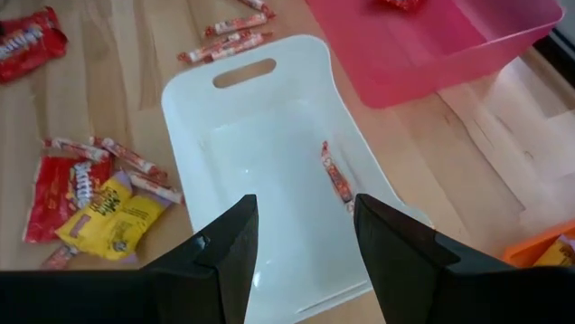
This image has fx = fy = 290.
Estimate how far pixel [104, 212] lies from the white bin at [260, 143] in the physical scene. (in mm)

~150 mm

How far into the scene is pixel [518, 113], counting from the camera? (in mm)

~295 mm

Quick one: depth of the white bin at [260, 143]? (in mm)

~291 mm

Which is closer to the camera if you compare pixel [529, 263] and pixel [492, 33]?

pixel [529, 263]

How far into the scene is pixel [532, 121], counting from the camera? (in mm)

~291 mm

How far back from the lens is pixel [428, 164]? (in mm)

~278 mm

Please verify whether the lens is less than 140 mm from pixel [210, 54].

no

